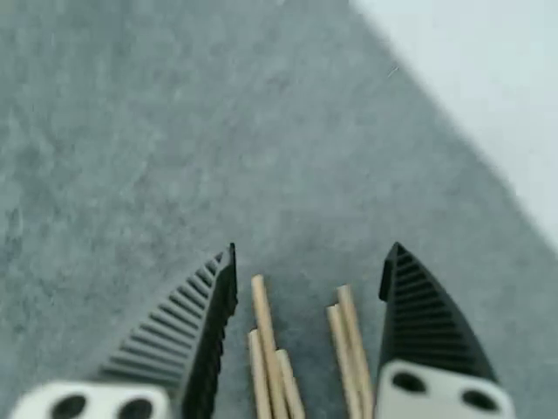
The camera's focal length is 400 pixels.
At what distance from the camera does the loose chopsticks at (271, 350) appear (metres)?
About 0.205 m

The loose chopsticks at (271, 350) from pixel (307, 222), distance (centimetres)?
About 7.3 cm

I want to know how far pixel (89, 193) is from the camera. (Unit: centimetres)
About 20.1 cm

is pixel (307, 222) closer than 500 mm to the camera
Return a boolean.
True

